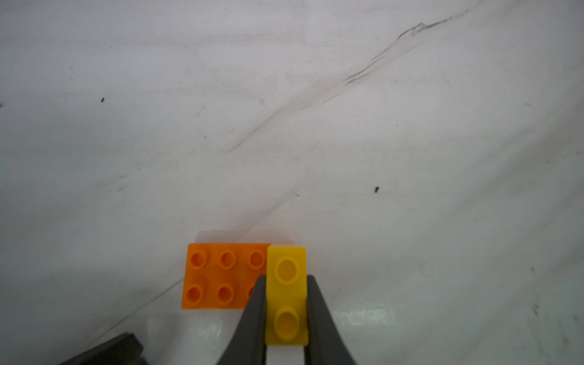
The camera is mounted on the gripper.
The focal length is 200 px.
Next: the point at (463, 294) or the point at (503, 80), which is closer to the camera? The point at (463, 294) and the point at (503, 80) differ in depth, and the closer of them is the point at (463, 294).
Depth estimate for the point at (417, 203), please. No need to be exact. The point at (417, 203) appears at a camera distance of 14 cm.
What's the z-distance of the point at (166, 320) from the camera? No need to be exact. The distance between the lens and the point at (166, 320) is 11 cm.
